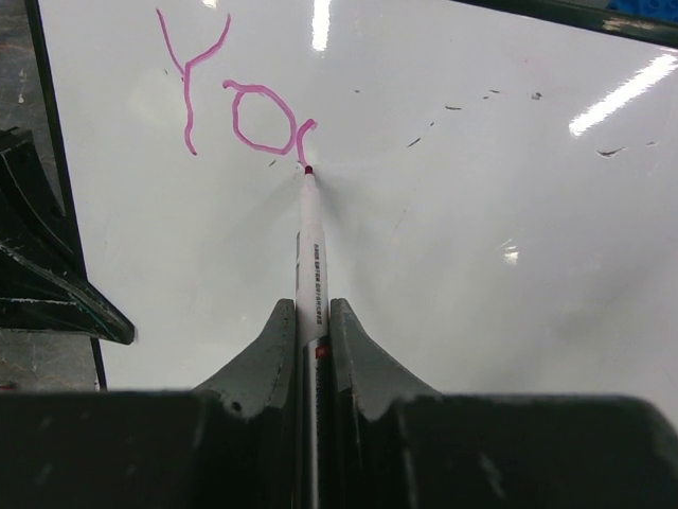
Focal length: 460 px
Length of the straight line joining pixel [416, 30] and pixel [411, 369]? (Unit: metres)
0.150 metres

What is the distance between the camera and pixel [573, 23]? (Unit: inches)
5.4 inches

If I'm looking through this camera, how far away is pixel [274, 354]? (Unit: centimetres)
9.6 centimetres

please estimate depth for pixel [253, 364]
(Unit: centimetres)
9.1 centimetres

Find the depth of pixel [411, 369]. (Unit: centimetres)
22.5 centimetres

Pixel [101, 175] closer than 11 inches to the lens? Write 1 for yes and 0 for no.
1

